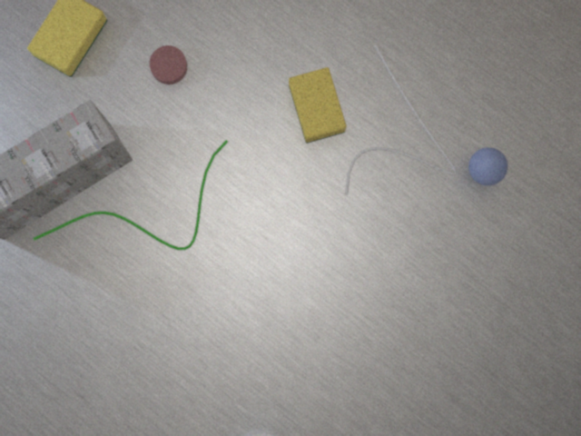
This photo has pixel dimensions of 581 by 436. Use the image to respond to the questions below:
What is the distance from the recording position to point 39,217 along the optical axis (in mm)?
1295

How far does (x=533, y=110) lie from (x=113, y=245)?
66.5 centimetres

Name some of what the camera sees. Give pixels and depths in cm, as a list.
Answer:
- sponge (317,104): 128.9 cm
- ball (487,166): 125.8 cm

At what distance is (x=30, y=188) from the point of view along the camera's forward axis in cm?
116.3

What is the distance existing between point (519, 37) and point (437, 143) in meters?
0.213

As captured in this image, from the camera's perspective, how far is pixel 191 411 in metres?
1.264

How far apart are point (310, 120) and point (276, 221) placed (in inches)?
6.21

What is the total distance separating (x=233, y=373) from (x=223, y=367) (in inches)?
0.68

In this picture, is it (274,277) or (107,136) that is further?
(274,277)

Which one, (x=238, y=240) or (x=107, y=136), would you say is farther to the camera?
(x=238, y=240)

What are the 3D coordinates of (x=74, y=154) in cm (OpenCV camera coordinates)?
(-28.9, -8.5, 117.0)

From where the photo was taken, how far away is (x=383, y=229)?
4.268 ft

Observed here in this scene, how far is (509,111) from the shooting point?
1326 millimetres

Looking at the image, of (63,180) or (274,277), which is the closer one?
(63,180)

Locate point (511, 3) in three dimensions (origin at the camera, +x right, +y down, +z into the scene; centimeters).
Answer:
(34.2, -33.2, 134.9)

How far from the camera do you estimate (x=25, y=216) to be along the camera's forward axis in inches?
49.25

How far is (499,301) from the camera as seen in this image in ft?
4.226

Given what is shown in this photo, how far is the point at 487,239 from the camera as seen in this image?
4.266ft
